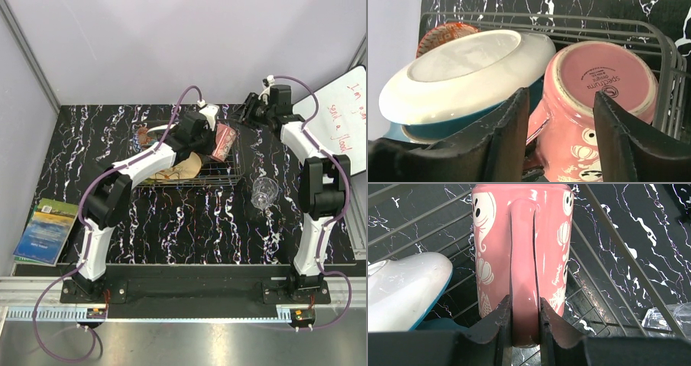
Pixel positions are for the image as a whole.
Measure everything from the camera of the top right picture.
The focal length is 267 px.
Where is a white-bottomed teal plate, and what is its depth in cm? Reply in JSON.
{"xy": [465, 72], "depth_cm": 27.5}
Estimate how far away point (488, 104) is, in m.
0.237
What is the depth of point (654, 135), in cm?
8.1
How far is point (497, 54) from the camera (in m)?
0.296
